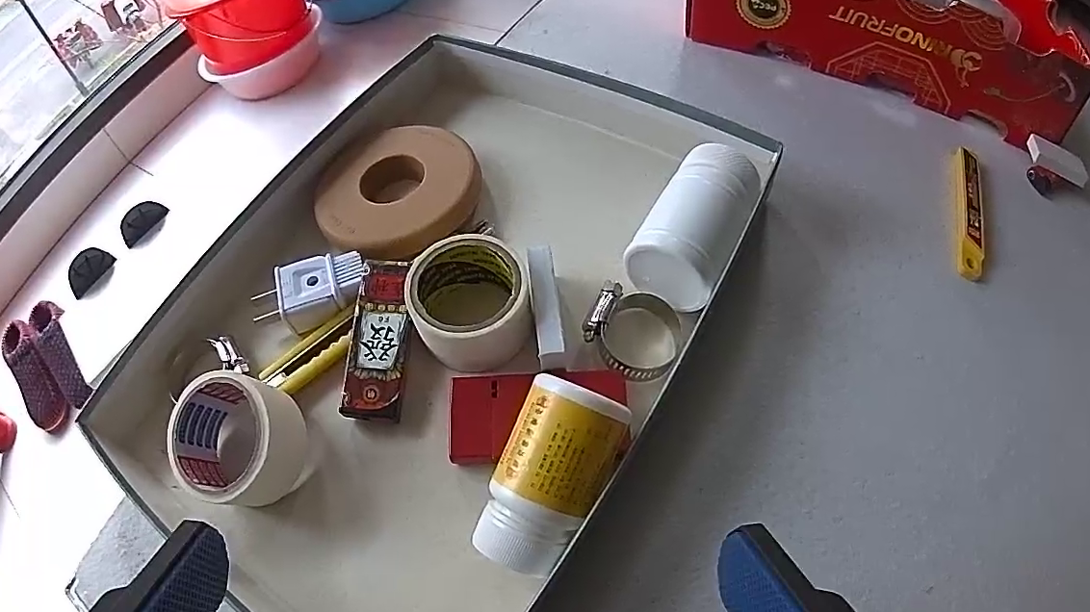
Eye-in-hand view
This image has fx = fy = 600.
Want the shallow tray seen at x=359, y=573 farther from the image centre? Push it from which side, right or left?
right
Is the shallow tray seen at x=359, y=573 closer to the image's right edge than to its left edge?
no
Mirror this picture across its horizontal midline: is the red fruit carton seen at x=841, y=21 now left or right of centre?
right
